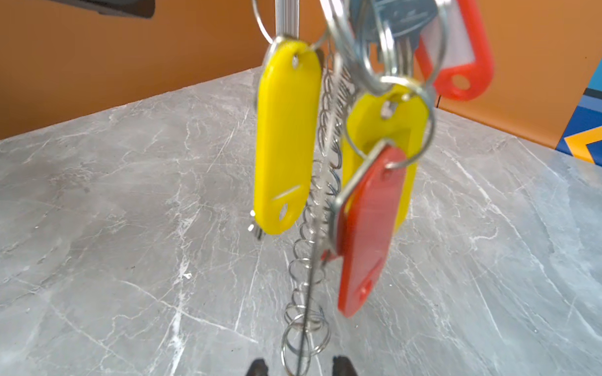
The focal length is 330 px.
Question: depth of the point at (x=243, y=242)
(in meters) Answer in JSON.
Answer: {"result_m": 0.336}

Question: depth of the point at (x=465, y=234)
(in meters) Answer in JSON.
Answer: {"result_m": 0.352}

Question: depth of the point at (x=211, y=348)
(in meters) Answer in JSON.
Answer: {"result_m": 0.252}

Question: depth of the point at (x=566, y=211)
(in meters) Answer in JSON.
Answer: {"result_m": 0.385}

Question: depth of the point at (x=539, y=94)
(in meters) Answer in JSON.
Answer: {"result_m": 0.520}

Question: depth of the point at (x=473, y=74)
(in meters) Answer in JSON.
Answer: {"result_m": 0.093}

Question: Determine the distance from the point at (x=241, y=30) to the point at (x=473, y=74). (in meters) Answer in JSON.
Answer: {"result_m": 0.762}

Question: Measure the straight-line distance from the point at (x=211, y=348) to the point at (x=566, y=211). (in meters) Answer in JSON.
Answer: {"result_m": 0.407}

